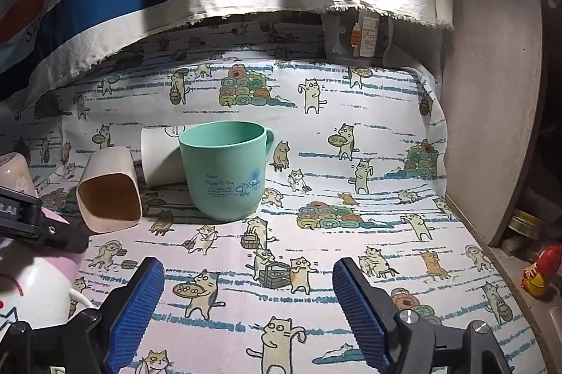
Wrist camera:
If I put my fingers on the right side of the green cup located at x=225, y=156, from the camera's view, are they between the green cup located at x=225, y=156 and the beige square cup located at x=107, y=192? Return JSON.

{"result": "no"}

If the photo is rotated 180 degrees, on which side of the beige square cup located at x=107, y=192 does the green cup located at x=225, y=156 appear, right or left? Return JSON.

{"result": "left"}

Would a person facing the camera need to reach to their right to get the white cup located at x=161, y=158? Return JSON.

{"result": "yes"}

